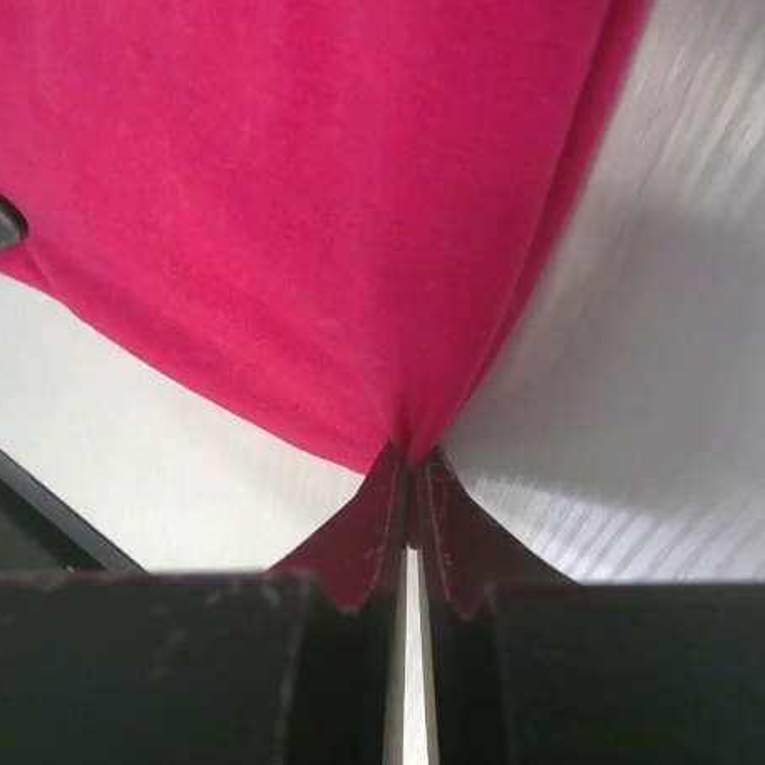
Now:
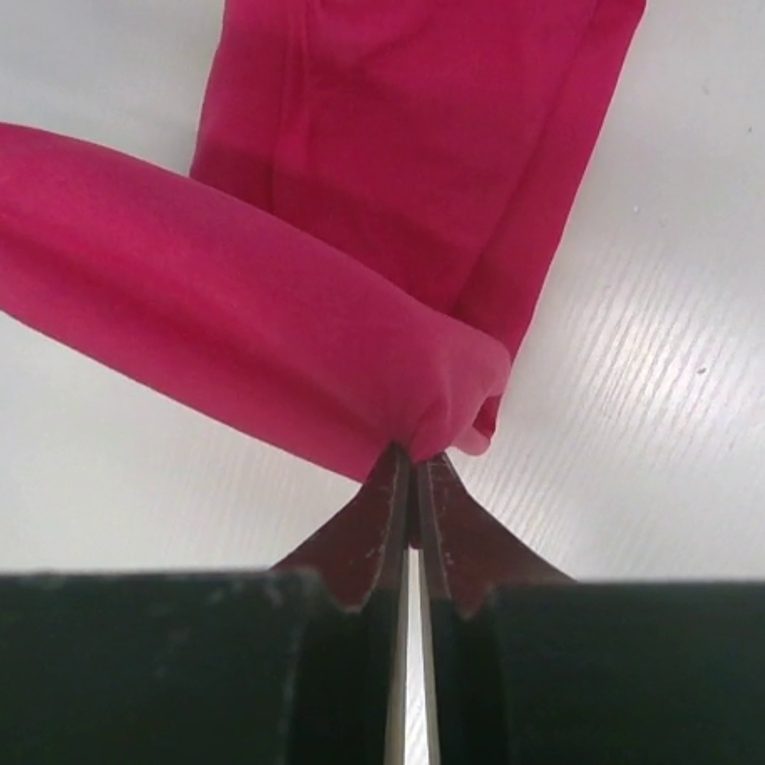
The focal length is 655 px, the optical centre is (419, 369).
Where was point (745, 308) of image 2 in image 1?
out of view
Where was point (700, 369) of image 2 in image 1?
out of view
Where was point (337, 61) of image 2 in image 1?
out of view
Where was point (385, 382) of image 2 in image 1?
moved
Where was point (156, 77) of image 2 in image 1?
out of view
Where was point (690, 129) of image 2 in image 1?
out of view
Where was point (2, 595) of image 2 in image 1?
on the gripper
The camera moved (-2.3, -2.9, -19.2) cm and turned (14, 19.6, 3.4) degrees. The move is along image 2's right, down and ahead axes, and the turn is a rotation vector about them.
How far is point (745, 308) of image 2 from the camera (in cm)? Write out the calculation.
In image 1: out of view, so can't triangulate
Estimated depth ≈ 28.4 cm
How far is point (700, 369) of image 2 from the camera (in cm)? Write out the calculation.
In image 1: out of view, so can't triangulate
Estimated depth ≈ 28.6 cm
